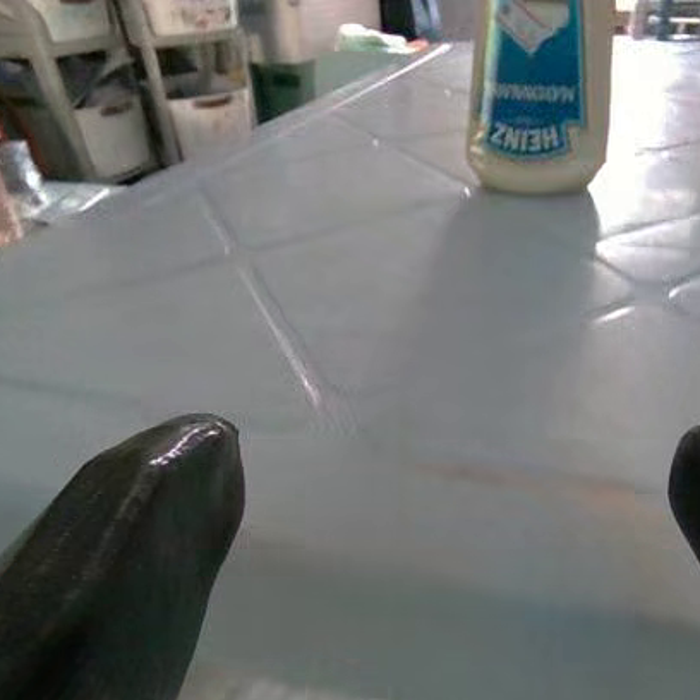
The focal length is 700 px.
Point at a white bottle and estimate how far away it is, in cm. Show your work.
Location: (539, 90)
Edge pixels: (471, 93), (610, 98)
Apparent size = √((610 − 471)² + (98 − 93)²) = 139 px
True size ≈ 5.5 cm
Distance from the camera = focal length × true size / apparent size = 700 × 5.5 / 139 = 27.7 cm
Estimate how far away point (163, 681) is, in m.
0.075
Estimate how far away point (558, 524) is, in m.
0.131
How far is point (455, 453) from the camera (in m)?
0.149
